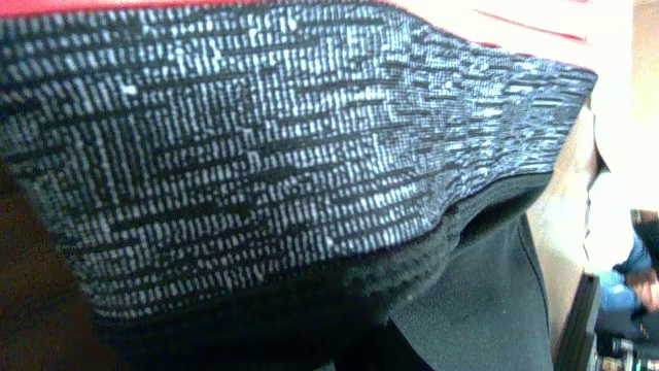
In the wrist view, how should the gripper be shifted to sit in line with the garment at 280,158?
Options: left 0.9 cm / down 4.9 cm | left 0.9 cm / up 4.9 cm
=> left 0.9 cm / up 4.9 cm
